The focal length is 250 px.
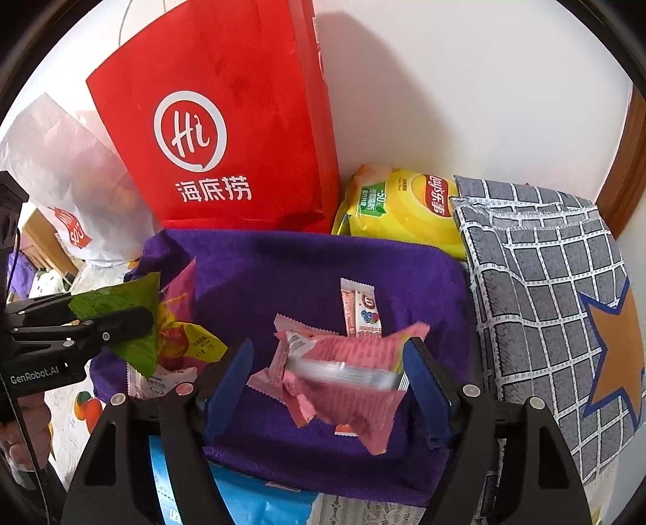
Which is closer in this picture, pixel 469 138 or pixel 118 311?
pixel 118 311

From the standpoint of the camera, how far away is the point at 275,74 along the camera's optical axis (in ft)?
0.393

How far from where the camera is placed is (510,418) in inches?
2.19

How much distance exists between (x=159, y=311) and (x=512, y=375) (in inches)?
10.12

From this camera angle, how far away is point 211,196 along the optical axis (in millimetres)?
221

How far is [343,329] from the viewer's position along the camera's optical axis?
20.5cm

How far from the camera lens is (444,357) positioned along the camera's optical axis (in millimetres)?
156

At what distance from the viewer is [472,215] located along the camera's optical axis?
0.191 meters

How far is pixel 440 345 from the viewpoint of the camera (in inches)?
6.50

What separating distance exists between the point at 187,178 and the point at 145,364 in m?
0.176

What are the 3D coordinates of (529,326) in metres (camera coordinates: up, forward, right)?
(-0.043, 0.150, 0.164)

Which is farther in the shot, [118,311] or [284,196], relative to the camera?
[284,196]

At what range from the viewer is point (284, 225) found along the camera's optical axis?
238 mm

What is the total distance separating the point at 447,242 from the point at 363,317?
118 mm

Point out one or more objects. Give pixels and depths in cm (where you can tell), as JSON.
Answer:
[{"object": "yellow chip bag", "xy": [408, 210], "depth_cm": 23.4}, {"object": "fuzzy purple cloth towel", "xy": [282, 263], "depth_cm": 25.1}, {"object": "woven grey checked cloth", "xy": [544, 282]}]

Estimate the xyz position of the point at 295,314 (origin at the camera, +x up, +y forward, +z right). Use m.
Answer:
(-0.036, 0.220, -0.029)

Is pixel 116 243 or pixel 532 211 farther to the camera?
pixel 116 243

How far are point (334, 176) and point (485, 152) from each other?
197mm
